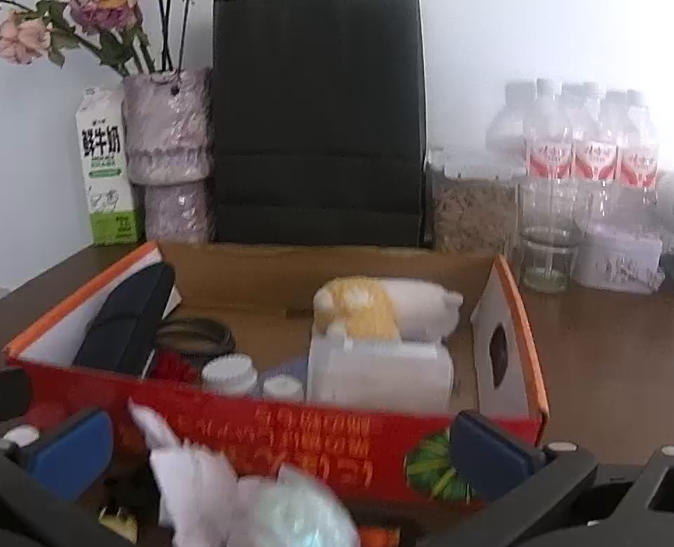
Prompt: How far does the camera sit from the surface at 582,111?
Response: 0.590m

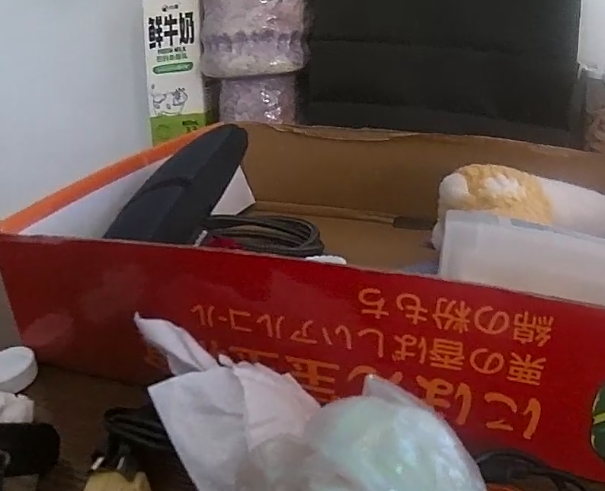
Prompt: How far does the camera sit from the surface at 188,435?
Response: 0.158m

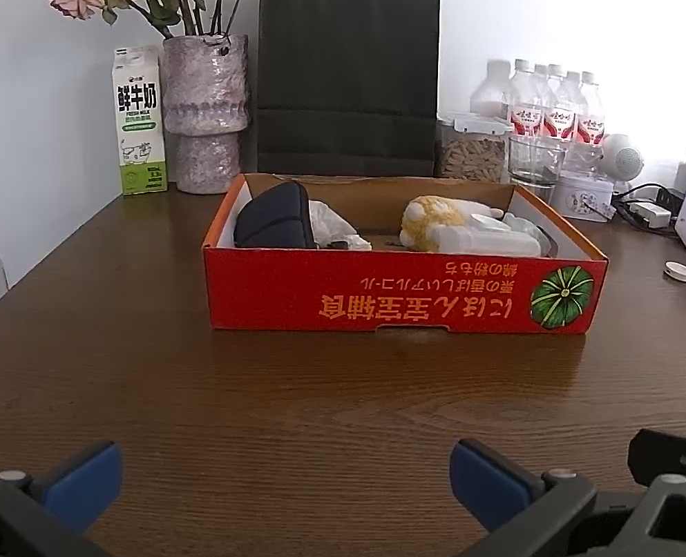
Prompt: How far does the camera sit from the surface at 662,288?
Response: 0.534m

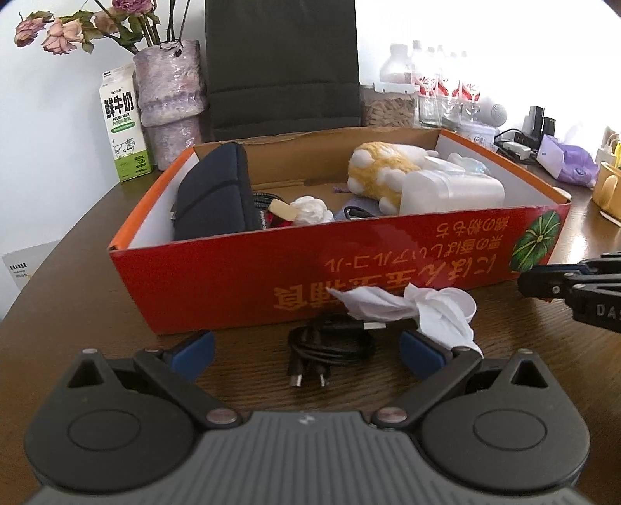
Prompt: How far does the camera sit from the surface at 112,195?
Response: 0.426m

